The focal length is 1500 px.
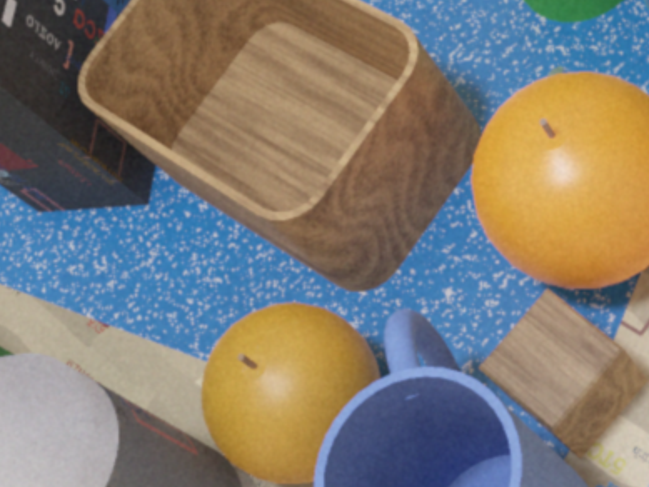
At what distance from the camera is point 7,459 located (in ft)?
1.498

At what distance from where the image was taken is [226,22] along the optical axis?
64.8 centimetres

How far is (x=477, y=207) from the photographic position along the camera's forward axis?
1.727 feet

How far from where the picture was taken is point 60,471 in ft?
1.529

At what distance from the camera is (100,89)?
61.0 cm

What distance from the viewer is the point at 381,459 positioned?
0.495 metres

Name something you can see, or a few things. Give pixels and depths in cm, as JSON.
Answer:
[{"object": "block", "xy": [564, 372], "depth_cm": 50.4}]

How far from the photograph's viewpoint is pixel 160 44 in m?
0.626

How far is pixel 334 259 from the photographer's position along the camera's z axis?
565 mm
